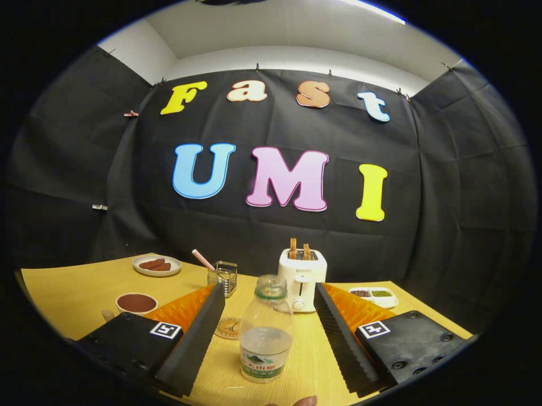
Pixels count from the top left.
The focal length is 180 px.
1. Compute the norm of the vector from pixel (412, 159) to pixel (224, 114). Give it in meters. Answer in JSON.
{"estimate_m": 1.043}
2. Where along the depth axis is pixel (224, 114), counting from the camera? Give it in meters. Answer in JSON.
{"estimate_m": 0.847}
3. Distance of pixel (415, 198) relative to pixel (355, 104)? Give it in meters. Answer in JSON.
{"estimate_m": 0.674}
